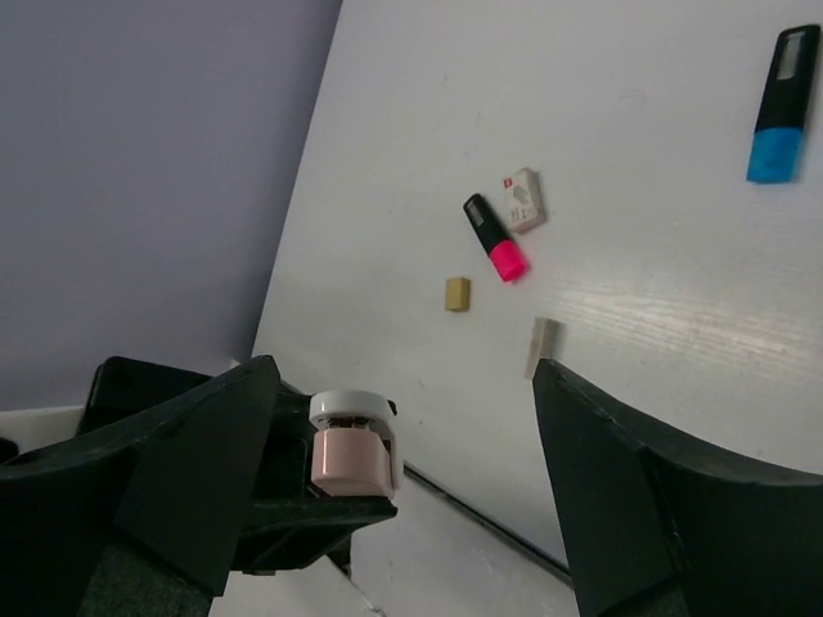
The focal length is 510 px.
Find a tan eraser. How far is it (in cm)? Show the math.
Position in the image: (459, 293)
Edge pixels: (457, 278), (457, 311)
Size in the image = 311 − 278 = 33 px
True size ≈ 3.4 cm
Distance = focal length × true size ÷ size in the image = 510 × 3.4 ÷ 33 = 52.5 cm
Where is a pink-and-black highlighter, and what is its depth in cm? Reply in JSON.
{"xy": [494, 237], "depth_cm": 48.2}
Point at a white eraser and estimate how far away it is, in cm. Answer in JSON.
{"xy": [524, 199], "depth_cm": 46.5}
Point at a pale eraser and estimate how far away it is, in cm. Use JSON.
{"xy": [543, 347], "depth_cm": 42.6}
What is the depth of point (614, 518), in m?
0.086
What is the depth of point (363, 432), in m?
0.177
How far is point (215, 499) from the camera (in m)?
0.107
